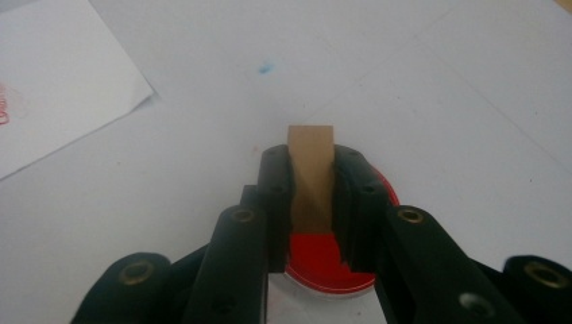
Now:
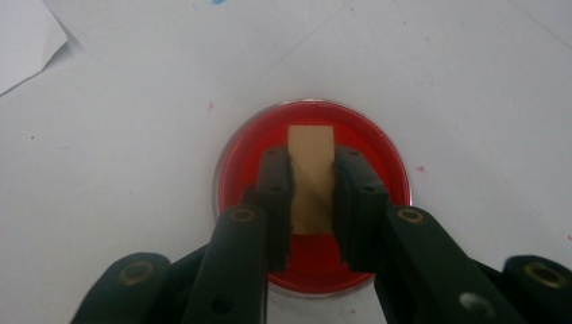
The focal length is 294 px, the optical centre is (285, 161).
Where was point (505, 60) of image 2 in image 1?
[471, 129]
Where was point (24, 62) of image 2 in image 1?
[117, 106]
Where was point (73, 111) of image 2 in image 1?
[151, 145]
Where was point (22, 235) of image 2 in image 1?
[107, 238]
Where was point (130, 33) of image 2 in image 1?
[196, 89]
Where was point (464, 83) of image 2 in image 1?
[442, 144]
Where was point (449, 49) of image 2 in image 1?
[431, 119]
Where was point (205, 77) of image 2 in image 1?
[252, 127]
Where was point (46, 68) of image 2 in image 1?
[133, 111]
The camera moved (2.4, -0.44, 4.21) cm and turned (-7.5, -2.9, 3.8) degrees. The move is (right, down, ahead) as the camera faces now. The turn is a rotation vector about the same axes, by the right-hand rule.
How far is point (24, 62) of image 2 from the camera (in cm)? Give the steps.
Match in image 1: (117, 106)
Lens distortion: small
With the camera's turn undone = (117, 106) rotated by (7.5, 2.9, -3.8) degrees = (127, 78)
Shift in x = 127 - 24 = 103 px
Pixels from centre = 127 - 285 = -158 px
Depth = (focal length * move right - pixels from centre * move ahead) / shift = (294 * 2.4 - (-158) * 4.21) / 103 = (705.6 - (-665.18)) / 103 = 1370.78 / 103 = 13.3 cm
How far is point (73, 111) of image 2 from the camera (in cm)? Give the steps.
Match in image 1: (151, 145)
Lens distortion: small
With the camera's turn undone = (151, 145) rotated by (7.5, 2.9, -3.8) degrees = (165, 115)
Shift in x = 165 - 73 = 92 px
Pixels from centre = 165 - 285 = -120 px
Depth = (focal length * move right - pixels from centre * move ahead) / shift = (294 * 2.4 - (-120) * 4.21) / 92 = (705.6 - (-505.2)) / 92 = 1210.8 / 92 = 13.2 cm
